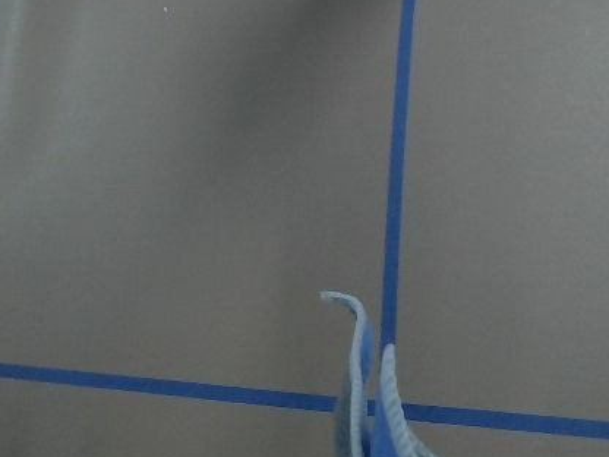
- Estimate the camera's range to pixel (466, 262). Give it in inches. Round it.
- 17 in
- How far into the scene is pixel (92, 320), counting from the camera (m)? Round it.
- 0.50 m
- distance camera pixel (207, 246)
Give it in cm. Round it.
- 50 cm
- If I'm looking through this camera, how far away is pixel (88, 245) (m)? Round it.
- 0.52 m
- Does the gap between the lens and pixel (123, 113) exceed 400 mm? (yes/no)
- yes
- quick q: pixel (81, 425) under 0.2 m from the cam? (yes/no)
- no
